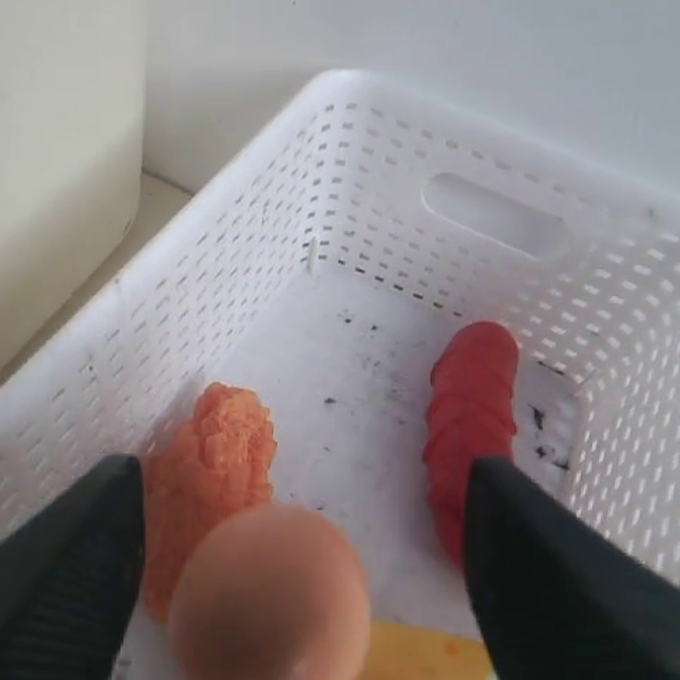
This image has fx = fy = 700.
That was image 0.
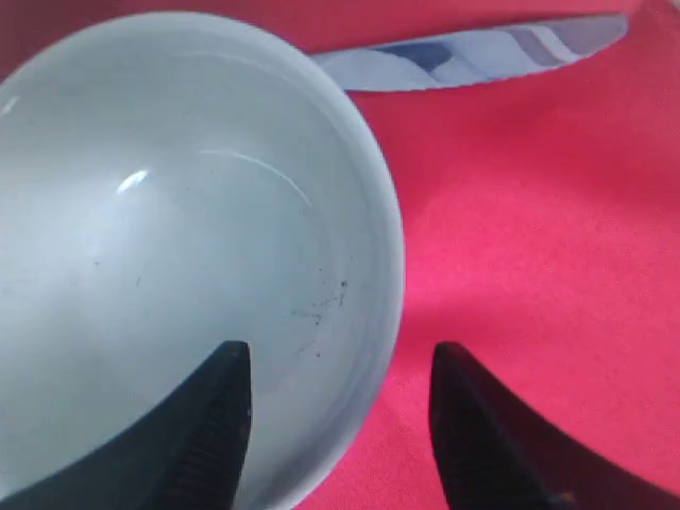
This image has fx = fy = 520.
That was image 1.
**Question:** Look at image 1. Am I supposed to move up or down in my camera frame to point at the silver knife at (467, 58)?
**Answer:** Up

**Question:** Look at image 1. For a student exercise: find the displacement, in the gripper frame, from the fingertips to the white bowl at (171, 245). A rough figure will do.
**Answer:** 55 mm to the left, then 10 mm up, then 59 mm forward

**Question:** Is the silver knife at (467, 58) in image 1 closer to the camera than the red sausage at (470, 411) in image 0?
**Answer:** Yes

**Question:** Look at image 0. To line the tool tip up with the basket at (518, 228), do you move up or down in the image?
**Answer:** Up

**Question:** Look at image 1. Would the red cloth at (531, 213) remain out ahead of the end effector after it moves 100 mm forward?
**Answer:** No

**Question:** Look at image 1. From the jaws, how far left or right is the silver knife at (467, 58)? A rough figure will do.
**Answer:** 40 mm to the right

